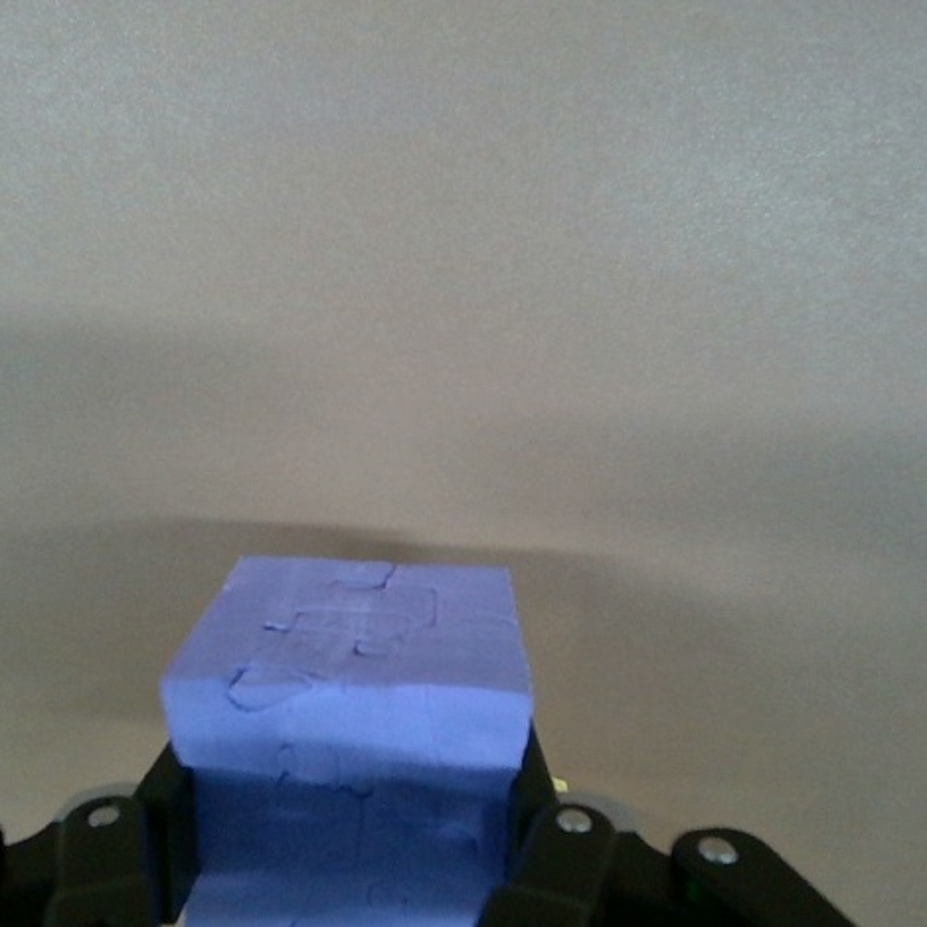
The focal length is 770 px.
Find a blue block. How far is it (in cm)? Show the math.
Location: (350, 700)
Edges: (176, 753), (522, 753)
Span in the image = 522 - 176 = 346 px
Physical span: about 5.9 cm
Depth = focal length * physical span / span in the image = 770 * 5.9 / 346 = 13.1 cm
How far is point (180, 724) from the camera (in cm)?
12.7
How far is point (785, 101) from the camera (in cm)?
19.5
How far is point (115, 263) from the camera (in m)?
0.209
